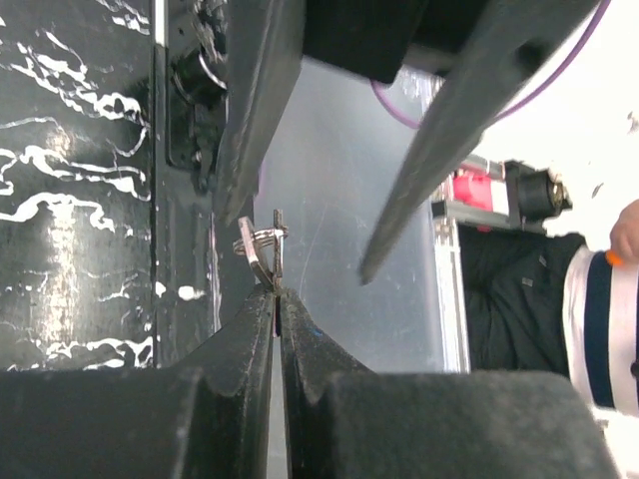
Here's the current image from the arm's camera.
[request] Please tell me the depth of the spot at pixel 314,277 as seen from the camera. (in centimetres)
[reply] 55.1 centimeters
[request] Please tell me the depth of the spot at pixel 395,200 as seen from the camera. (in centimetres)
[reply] 13.2 centimeters
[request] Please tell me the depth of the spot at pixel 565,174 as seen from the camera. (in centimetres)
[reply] 93.1 centimeters
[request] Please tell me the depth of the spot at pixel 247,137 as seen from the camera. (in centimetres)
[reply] 13.2 centimeters
